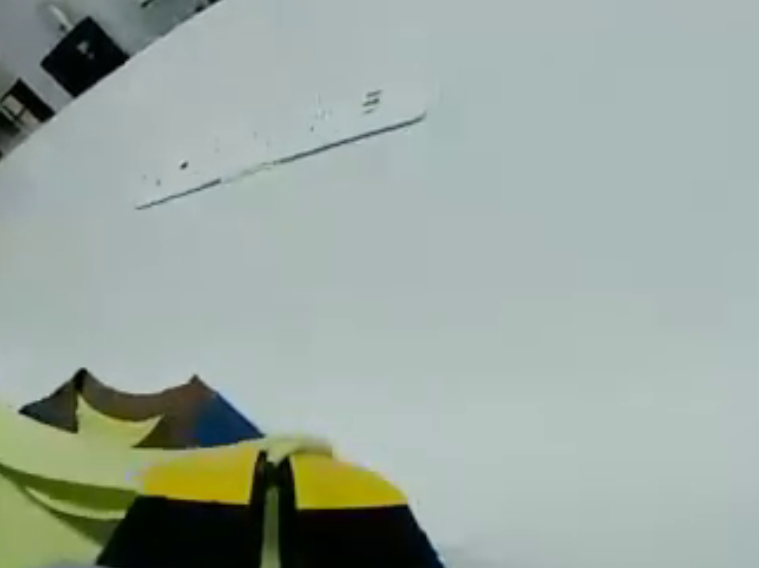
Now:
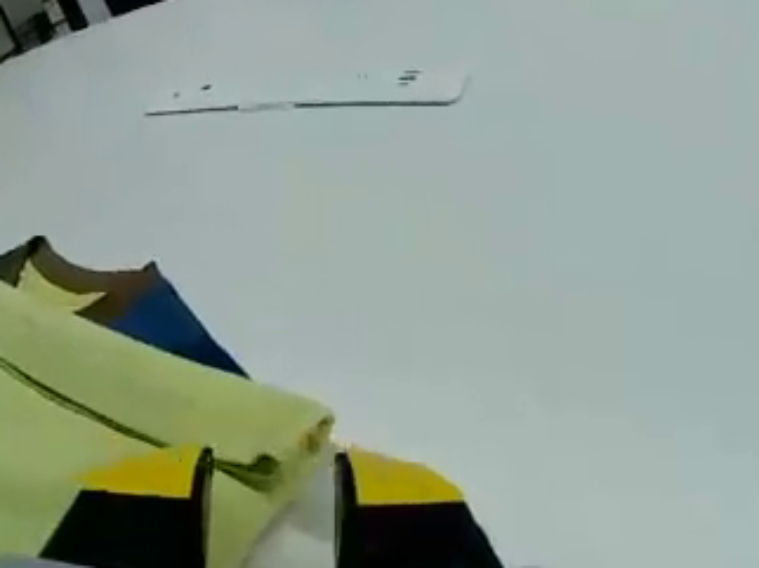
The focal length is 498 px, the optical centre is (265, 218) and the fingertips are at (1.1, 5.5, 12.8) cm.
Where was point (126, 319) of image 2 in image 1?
[189, 436]
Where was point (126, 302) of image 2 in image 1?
[184, 422]
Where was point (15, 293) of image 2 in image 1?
[77, 437]
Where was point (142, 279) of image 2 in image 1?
[191, 394]
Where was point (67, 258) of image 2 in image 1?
[114, 387]
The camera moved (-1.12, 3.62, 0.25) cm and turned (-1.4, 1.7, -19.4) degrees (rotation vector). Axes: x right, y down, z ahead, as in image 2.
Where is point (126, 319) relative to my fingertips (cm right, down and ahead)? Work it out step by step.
In image 1: (189, 436)
Lens distortion: too large to triangulate
Depth by eye ≈ 22.1 cm
Right of the camera ≈ -6.5 cm
Down from the camera ≈ 4.7 cm
Offset = (right, down, depth) − fingertips = (-6.5, 4.7, 22.1) − (1.1, 5.5, 12.8) = (-7.6, -0.8, 9.3) cm
Is that point where the fingertips would close? no
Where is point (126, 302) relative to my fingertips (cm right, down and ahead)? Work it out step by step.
In image 1: (184, 422)
Lens distortion: too large to triangulate
Depth by eye ≈ 23.1 cm
Right of the camera ≈ -6.7 cm
Down from the camera ≈ 4.1 cm
Offset = (right, down, depth) − fingertips = (-6.7, 4.1, 23.1) − (1.1, 5.5, 12.8) = (-7.8, -1.4, 10.3) cm
Is that point where the fingertips would close? no
